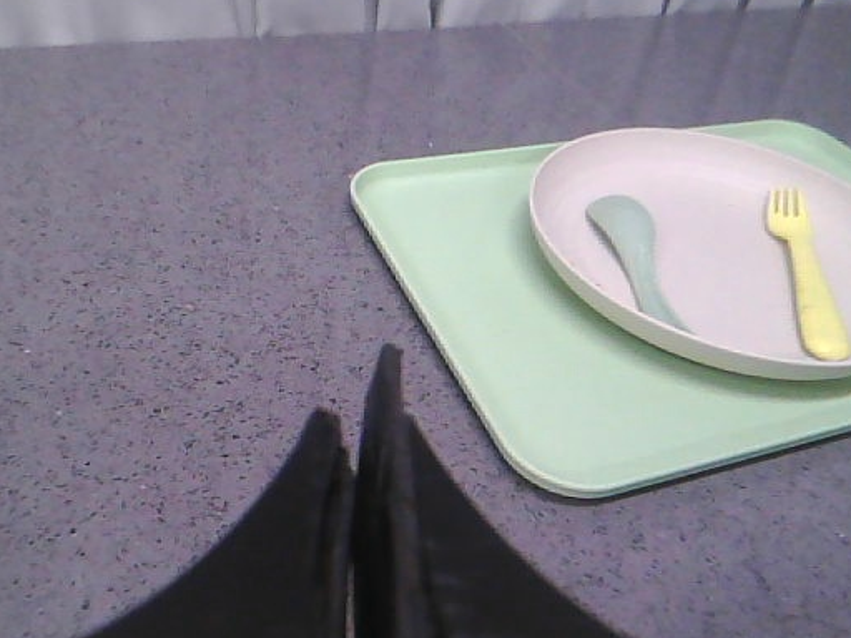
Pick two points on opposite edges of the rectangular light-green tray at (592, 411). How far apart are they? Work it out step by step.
Real size ≈ 27.0 cm
Opposite edges: (351, 185), (759, 454)
Size in the image = √((759 − 351)² + (454 − 185)²) = 489 px
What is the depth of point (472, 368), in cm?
39.7
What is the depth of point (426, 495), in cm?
9.3
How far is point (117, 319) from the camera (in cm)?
40.8
